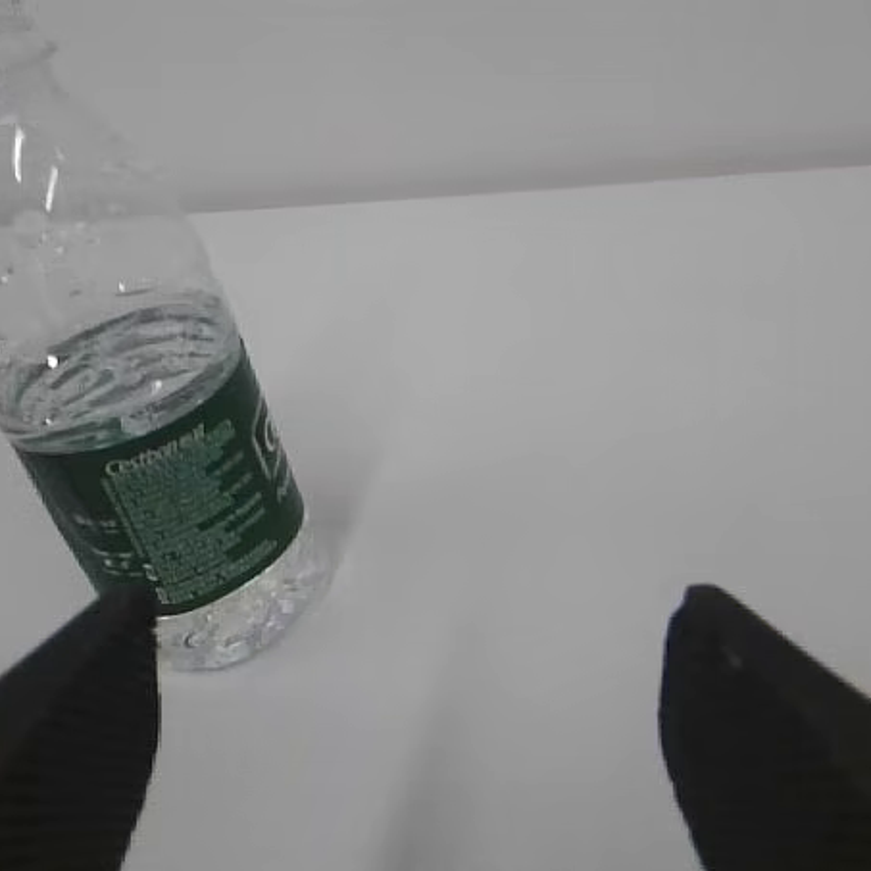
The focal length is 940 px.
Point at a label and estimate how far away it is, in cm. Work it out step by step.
Location: (187, 508)
Endpoints: (70, 546), (282, 449)
Apparent size = √((282 - 70)² + (546 - 449)²) = 233 px
True size ≈ 5.9 cm
Depth = focal length × true size / apparent size = 940 × 5.9 / 233 = 23.8 cm
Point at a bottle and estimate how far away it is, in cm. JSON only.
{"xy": [93, 331], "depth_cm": 21.3}
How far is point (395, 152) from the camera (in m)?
0.497
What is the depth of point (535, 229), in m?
0.430
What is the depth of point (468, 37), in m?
0.446
